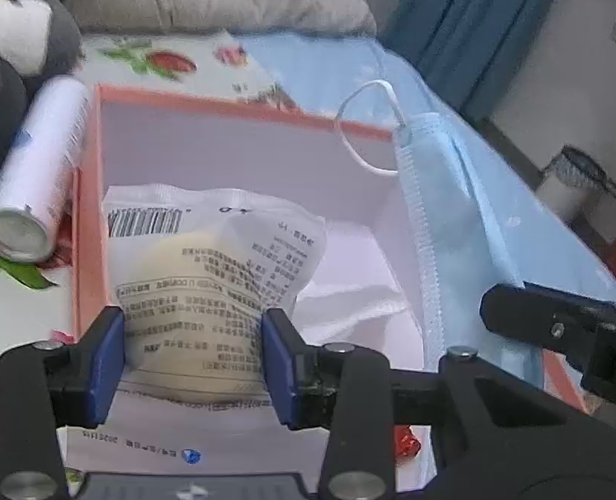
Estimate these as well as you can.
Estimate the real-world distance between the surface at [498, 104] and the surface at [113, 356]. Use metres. 2.58 m.
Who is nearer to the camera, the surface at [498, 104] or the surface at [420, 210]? The surface at [420, 210].
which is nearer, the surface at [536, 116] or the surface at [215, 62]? The surface at [215, 62].
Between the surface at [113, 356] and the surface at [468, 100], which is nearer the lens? The surface at [113, 356].
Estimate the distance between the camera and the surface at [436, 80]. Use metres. 2.37 m.
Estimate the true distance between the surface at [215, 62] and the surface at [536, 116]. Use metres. 1.96 m.
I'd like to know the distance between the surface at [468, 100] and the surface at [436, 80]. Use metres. 0.17 m.
